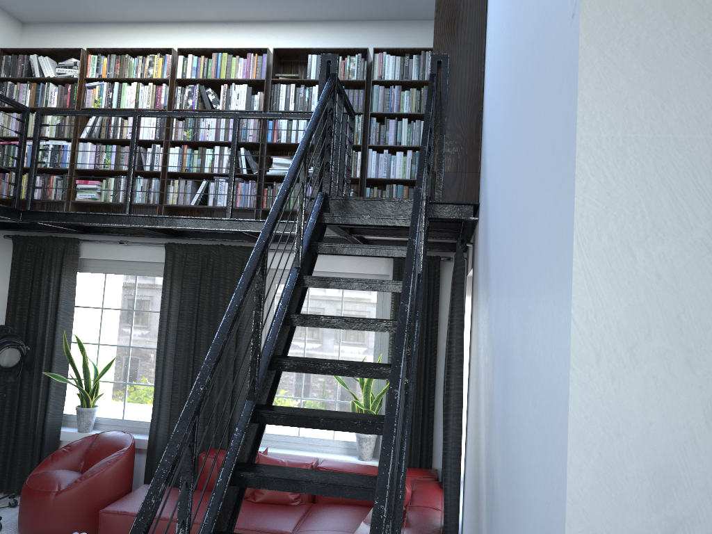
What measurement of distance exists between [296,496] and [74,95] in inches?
161

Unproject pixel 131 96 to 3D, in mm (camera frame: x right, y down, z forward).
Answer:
(-2056, -1332, 5648)

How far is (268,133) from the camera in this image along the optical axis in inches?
213

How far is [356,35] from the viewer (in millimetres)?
5678

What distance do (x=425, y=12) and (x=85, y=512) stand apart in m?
4.93

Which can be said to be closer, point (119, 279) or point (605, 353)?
point (605, 353)

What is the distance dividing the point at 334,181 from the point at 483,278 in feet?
5.46

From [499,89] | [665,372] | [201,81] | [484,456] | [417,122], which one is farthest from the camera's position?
[201,81]

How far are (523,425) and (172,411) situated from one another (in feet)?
15.9

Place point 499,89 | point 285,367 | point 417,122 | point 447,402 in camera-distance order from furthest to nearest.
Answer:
point 417,122
point 447,402
point 285,367
point 499,89

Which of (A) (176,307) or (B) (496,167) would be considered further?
(A) (176,307)

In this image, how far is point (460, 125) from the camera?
3.42 m

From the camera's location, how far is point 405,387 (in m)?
2.20

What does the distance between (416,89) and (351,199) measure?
96.5 inches

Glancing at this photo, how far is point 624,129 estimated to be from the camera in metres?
0.76

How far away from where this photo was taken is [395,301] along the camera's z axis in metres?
5.26

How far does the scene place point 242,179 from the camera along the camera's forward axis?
546 centimetres

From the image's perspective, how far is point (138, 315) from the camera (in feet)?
19.2

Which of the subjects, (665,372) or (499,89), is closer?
(665,372)

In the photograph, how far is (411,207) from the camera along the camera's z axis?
10.9 feet

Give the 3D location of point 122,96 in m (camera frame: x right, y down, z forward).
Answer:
(-2.15, -1.34, 5.67)

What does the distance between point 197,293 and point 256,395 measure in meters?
3.41

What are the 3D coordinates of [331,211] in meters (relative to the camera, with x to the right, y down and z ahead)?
(-0.14, -0.17, 3.37)
